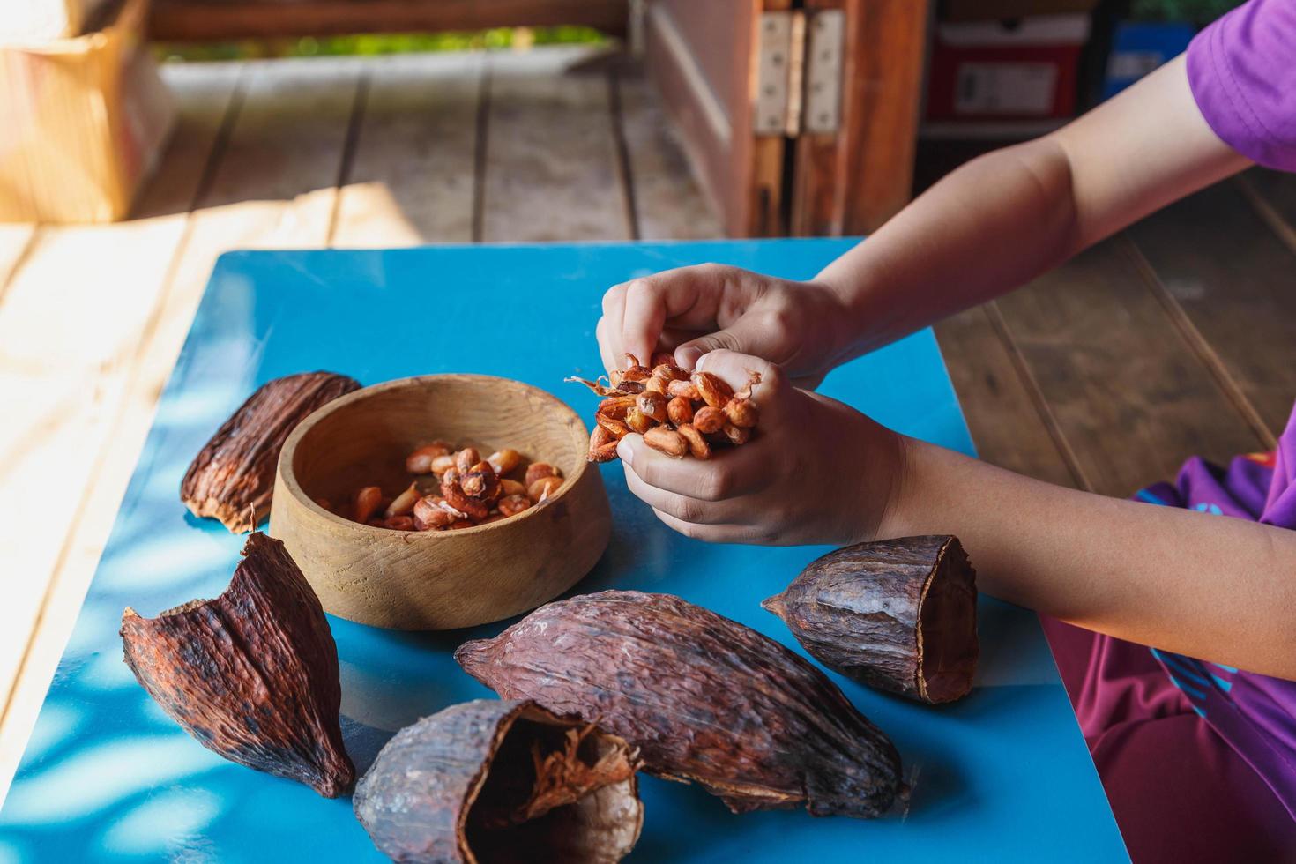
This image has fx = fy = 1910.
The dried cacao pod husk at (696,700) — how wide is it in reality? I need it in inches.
2.7 inches
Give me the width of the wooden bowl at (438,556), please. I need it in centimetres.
14.7 centimetres
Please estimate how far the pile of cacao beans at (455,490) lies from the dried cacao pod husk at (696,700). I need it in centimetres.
16.4 centimetres
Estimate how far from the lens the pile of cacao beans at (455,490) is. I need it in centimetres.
86.5 centimetres
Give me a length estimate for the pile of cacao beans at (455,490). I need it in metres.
0.111 metres
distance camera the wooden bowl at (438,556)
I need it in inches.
32.2 inches
